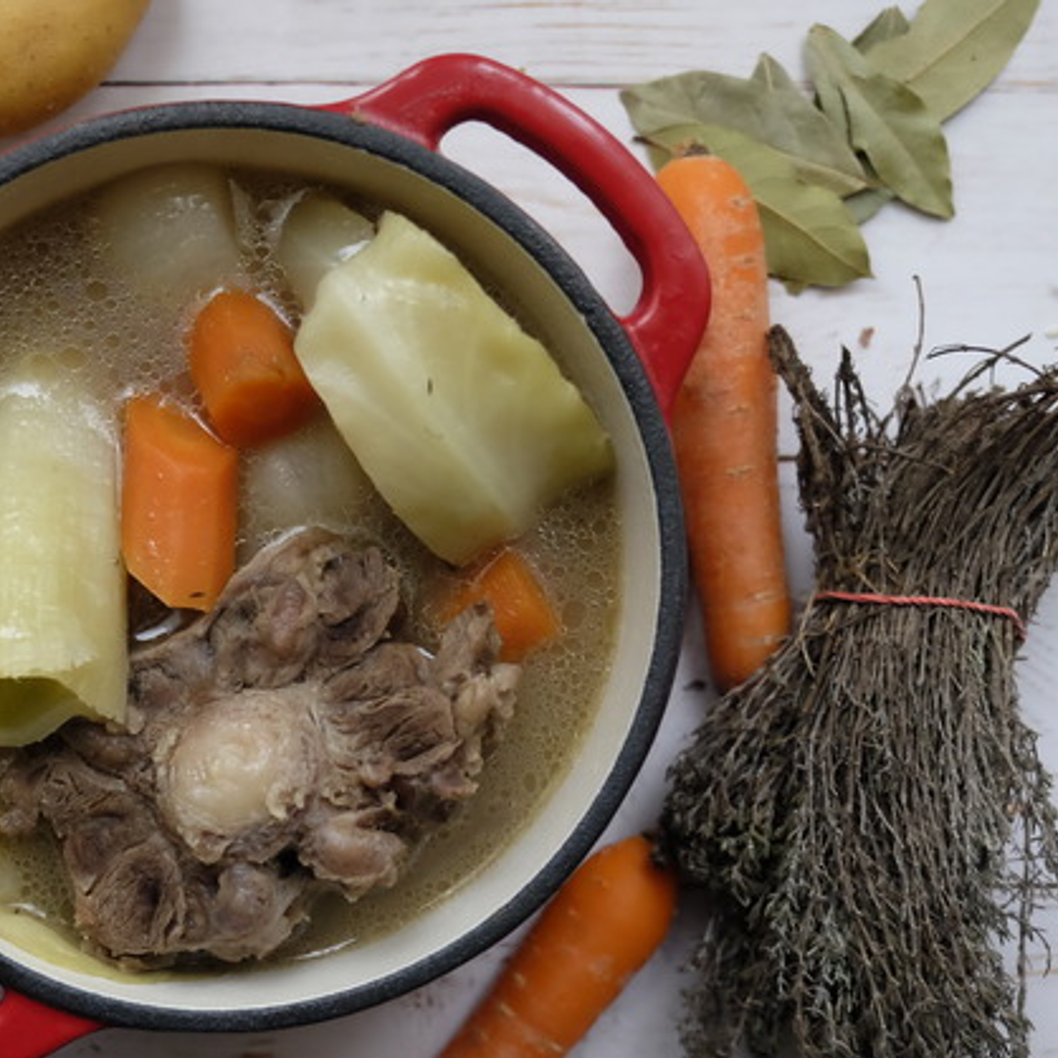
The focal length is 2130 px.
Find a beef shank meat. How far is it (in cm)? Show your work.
Pixel: (261, 758)
Edge pixels: (74, 889), (484, 611)
Size in the image = √((484 − 74)² + (889 − 611)²) = 495 px
Physical size ≈ 11.3 cm
Distance = focal length × physical size ÷ size in the image = 2130 × 11.3 ÷ 495 = 48.6 cm
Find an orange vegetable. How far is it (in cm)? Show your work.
Pixel: (730, 426)
Edge pixels: (715, 158), (745, 679)
Size in the image = √((745 − 715)² + (679 − 158)²) = 522 px
Physical size ≈ 13.3 cm
Distance = focal length × physical size ÷ size in the image = 2130 × 13.3 ÷ 522 = 54.3 cm
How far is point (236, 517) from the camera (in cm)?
50.3
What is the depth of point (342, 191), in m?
0.498
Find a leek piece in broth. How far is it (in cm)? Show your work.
Pixel: (34, 565)
Edge pixels: (18, 742), (44, 358)
Size in the image = √((44 − 18)² + (742 − 358)²) = 385 px
Physical size ≈ 8.7 cm
Distance = focal length × physical size ÷ size in the image = 2130 × 8.7 ÷ 385 = 48.1 cm
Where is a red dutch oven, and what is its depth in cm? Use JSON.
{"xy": [507, 261], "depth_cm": 48.1}
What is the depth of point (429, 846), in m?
0.502
